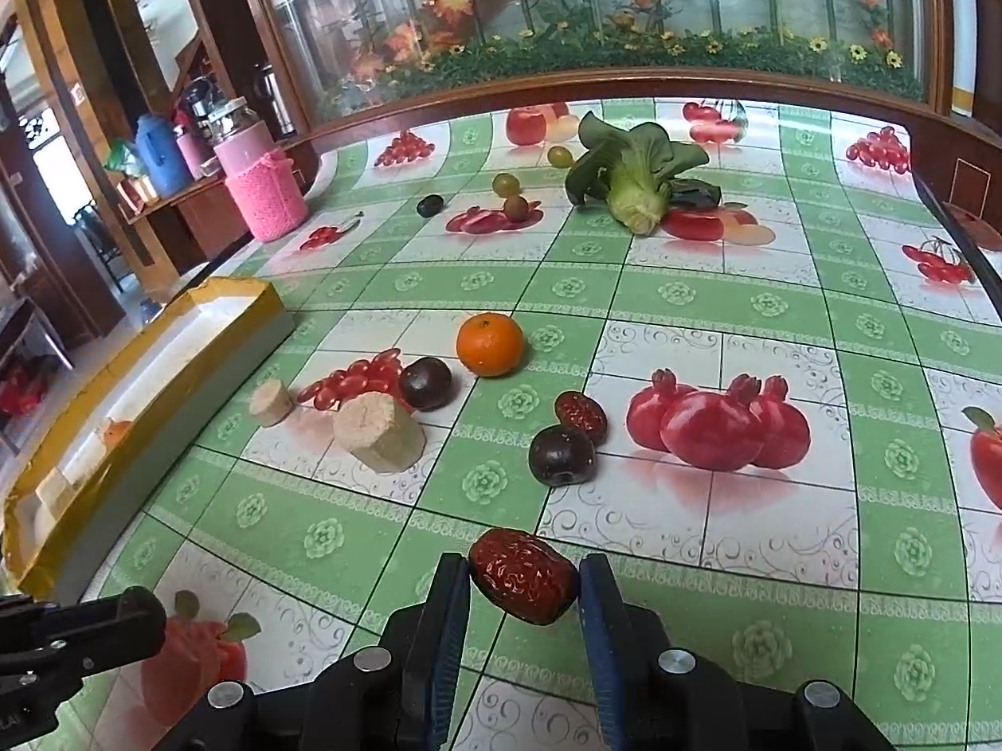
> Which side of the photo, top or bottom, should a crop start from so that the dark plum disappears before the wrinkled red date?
top
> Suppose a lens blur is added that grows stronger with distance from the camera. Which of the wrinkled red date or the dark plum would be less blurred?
the wrinkled red date
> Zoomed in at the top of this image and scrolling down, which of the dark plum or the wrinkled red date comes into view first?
the dark plum
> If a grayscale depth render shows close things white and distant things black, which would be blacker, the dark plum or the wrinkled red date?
the dark plum
